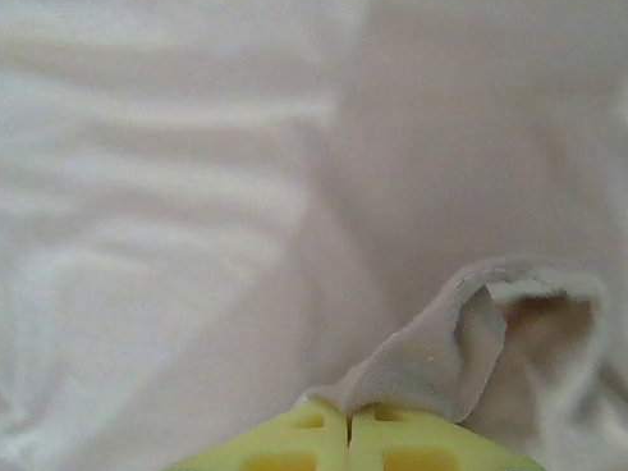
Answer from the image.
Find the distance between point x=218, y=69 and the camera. about 17.9 centimetres
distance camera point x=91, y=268 about 21.1 centimetres
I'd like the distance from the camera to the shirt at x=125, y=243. about 20.3 centimetres
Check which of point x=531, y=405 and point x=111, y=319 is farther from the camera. point x=111, y=319
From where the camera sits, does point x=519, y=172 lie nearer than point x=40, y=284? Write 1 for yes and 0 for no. 1
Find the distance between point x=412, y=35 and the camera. about 15.4 centimetres
